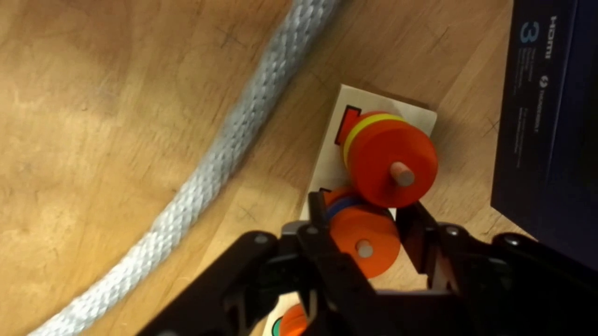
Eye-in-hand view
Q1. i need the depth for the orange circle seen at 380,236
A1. Roughly 162 millimeters.

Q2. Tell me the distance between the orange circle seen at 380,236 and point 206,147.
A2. Roughly 106 millimeters.

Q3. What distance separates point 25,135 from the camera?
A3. Roughly 186 millimeters.

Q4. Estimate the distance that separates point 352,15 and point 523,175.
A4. Roughly 121 millimeters.

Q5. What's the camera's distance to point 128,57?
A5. Roughly 175 millimeters.

